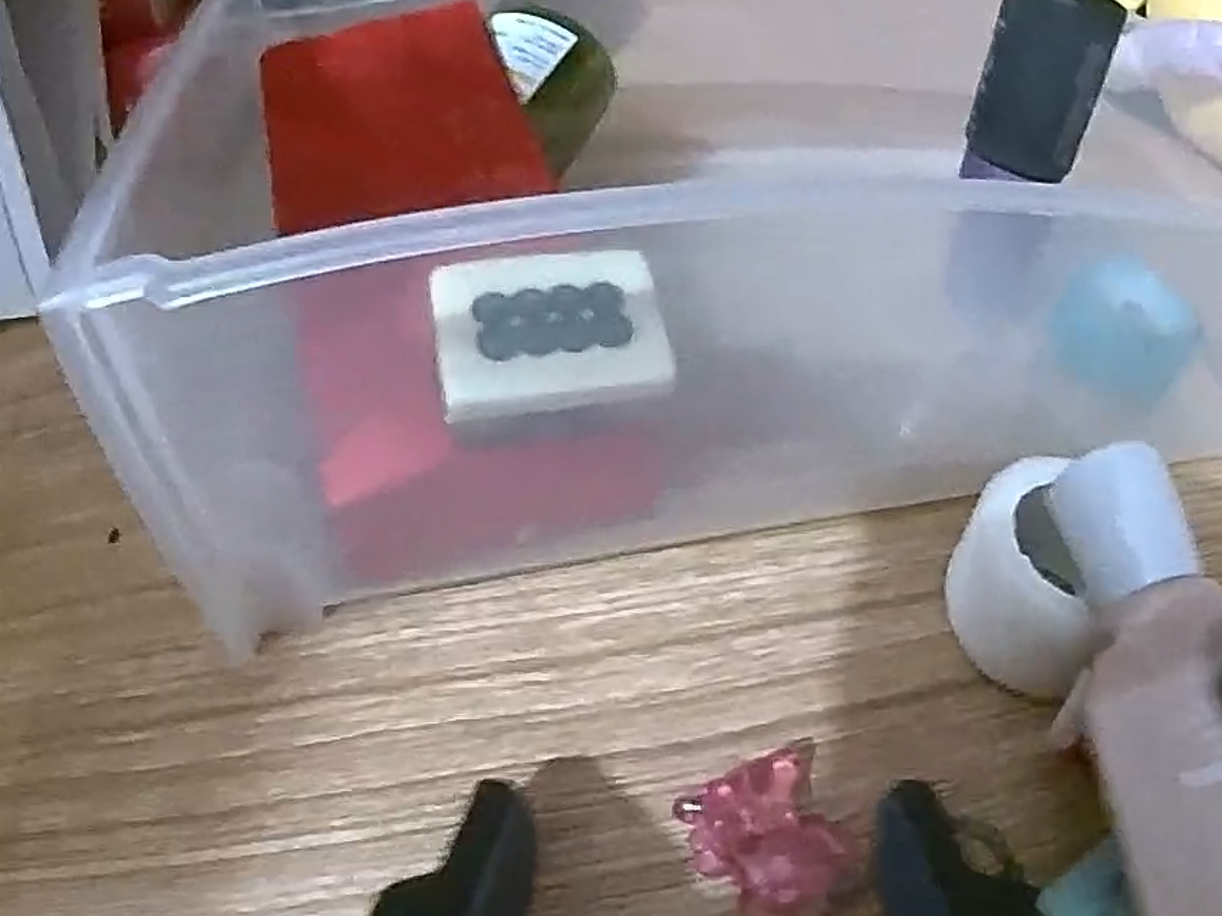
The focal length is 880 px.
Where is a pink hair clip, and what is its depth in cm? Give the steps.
Pixel: (767, 833)
Edge pixels: (694, 872), (825, 815)
Span in pixels = √((825 - 694)² + (872 - 815)²) = 143 px
True span ≈ 2.2 cm
Depth = focal length · true span / span in pixels = 880 · 2.2 / 143 = 13.5 cm
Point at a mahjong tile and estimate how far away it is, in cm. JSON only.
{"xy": [552, 345], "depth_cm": 11.0}
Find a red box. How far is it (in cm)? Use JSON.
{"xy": [394, 115], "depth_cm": 15.6}
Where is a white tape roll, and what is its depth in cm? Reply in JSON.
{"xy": [1011, 589], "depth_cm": 13.4}
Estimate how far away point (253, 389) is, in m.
0.097
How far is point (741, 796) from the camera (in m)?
0.135
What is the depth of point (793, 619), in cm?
15.6
